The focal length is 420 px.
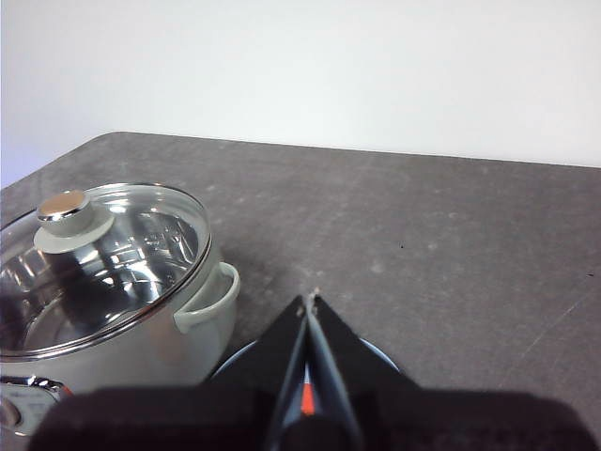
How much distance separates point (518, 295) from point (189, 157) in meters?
0.662

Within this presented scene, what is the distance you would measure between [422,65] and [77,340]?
0.648m

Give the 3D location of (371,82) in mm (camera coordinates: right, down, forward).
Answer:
(114, -256, 763)

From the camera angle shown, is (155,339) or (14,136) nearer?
(155,339)

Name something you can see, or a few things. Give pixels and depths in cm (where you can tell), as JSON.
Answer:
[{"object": "blue plate", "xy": [380, 354]}, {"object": "lidded steamer", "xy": [192, 339], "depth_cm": 37.5}, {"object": "pumpkin", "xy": [307, 399]}]

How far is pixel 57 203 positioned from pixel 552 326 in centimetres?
50.3

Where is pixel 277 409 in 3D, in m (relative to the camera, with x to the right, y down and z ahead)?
(-0.006, 0.034, 0.077)

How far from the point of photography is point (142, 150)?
92.3cm

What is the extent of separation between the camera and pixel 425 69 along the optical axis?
0.718m

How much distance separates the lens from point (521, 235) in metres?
0.573

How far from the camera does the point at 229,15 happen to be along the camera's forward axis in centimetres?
78.3

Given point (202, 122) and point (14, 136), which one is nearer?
point (202, 122)

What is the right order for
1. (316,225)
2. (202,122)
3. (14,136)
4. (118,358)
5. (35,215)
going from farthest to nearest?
(14,136) > (202,122) > (316,225) > (35,215) > (118,358)

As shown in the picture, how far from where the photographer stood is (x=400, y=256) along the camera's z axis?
0.564m

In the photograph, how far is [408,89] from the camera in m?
0.747

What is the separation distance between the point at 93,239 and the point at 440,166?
575 mm

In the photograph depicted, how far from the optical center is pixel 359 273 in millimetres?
545

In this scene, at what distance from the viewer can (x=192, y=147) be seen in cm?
91.3
